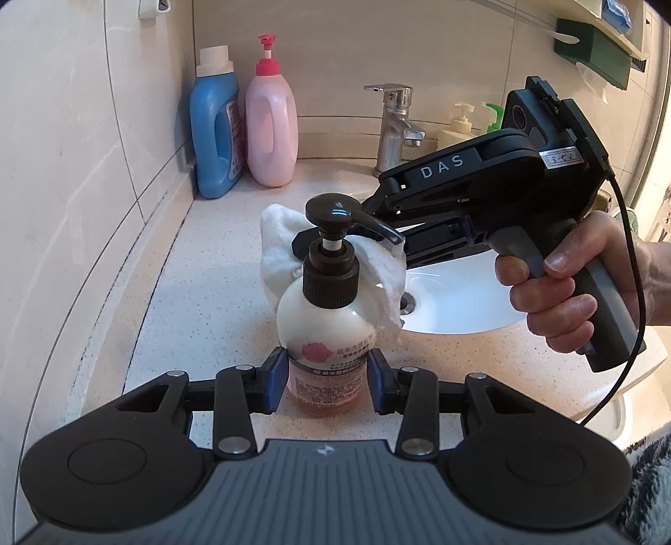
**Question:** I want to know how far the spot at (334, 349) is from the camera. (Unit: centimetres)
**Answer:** Roughly 13.4 centimetres.

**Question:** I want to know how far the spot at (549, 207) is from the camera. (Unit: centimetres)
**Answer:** Roughly 14.8 centimetres.

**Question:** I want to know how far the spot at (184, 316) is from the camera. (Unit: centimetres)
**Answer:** Roughly 27.6 centimetres.

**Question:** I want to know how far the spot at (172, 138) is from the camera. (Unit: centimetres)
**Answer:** Roughly 37.2 centimetres.

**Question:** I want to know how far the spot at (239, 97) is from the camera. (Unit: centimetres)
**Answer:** Roughly 46.0 centimetres.

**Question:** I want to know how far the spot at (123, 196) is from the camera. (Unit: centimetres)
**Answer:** Roughly 25.5 centimetres.

